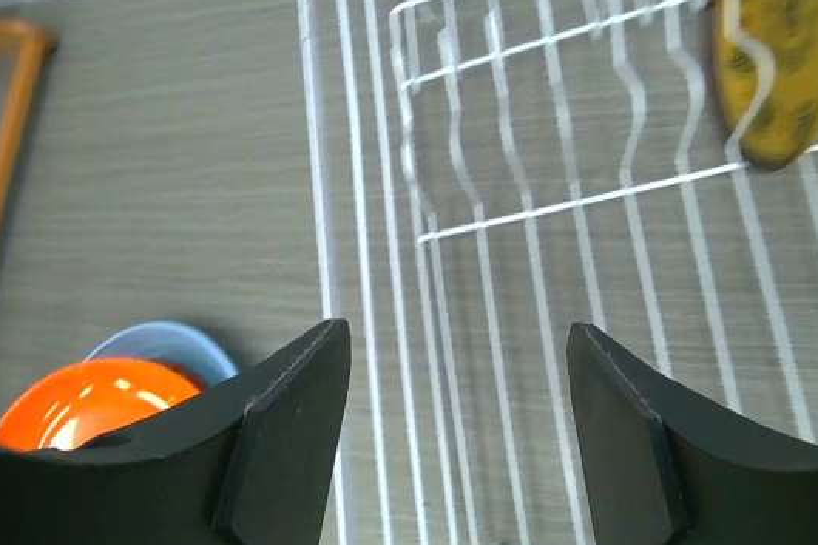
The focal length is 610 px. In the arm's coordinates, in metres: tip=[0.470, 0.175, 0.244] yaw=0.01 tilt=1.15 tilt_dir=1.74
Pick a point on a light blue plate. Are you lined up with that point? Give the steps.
Light blue plate: at (167, 341)
Where the gripper would land, going straight down: (596, 384)
Offset right in the picture ≈ -0.305 m
Offset up in the picture ≈ 0.033 m
Picture right, in the arm's axes = (cos(yaw), sin(yaw)) = (cos(0.01), sin(0.01)) = (1.000, 0.010)
Picture up, in the arm's axes = (-sin(yaw), cos(yaw)) = (-0.010, 1.000)
Move = offset right × picture right + offset up × picture up = -0.305 × (1.000, 0.010) + 0.033 × (-0.010, 1.000) = (-0.305, 0.030) m
Goal = tip + move = (0.470, 0.175) + (-0.305, 0.030) = (0.165, 0.205) m
Length of the move = √((-0.305)² + 0.030²) = 0.306 m
Lined up (within 0.02 m)? 0.306 ≥ 0.02, so no
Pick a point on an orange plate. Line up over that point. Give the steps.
Orange plate: at (88, 399)
Where the gripper would land, going straight down: (596, 384)
Offset right in the picture ≈ -0.357 m
Offset up in the picture ≈ -0.007 m
Picture right, in the arm's axes = (cos(yaw), sin(yaw)) = (cos(0.01), sin(0.01)) = (1.000, 0.010)
Picture up, in the arm's axes = (-sin(yaw), cos(yaw)) = (-0.010, 1.000)
Move = offset right × picture right + offset up × picture up = -0.357 × (1.000, 0.010) + (-0.007) × (-0.010, 1.000) = (-0.357, -0.011) m
Goal = tip + move = (0.470, 0.175) + (-0.357, -0.011) = (0.113, 0.164) m
Length of the move = √((-0.357)² + (-0.011)²) = 0.357 m
Lined up to begin with (within 0.02 m)? 0.357 ≥ 0.02, so no
